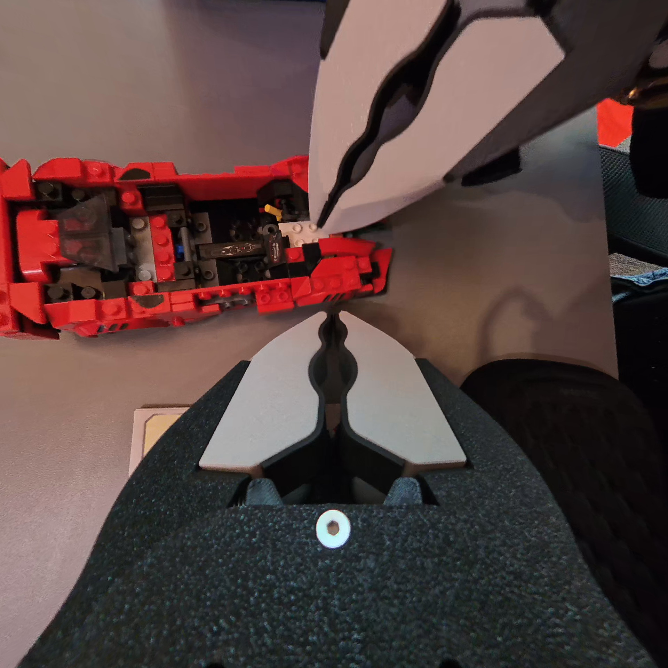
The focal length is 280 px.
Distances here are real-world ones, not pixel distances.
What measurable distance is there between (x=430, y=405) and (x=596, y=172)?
0.820ft

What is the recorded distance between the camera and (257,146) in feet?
0.51

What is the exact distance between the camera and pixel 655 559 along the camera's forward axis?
0.14 metres

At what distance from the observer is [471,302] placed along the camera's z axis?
0.17 m

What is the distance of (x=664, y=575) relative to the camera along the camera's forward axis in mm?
144

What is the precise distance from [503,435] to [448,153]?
91mm

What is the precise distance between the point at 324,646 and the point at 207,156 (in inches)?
7.42

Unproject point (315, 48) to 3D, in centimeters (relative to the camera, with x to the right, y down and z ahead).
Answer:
(-1.1, -17.5, 17.2)

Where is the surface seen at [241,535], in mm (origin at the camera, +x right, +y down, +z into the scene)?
(-16, 35, 49)

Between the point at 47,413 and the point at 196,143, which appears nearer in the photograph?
the point at 47,413

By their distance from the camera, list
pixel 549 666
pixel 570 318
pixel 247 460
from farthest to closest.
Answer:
1. pixel 570 318
2. pixel 247 460
3. pixel 549 666

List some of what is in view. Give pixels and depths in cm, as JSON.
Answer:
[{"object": "partly built red lego car", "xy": [202, 188], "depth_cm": 12.5}, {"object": "black chair seat", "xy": [560, 452], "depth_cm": 14.5}]

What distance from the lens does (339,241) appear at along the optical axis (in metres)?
0.13

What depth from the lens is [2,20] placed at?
0.14 metres

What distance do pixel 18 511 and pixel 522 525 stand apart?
0.18 metres

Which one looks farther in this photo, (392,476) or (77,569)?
(77,569)

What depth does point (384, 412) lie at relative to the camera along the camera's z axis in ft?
0.25

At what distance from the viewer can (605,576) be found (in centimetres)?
13.8
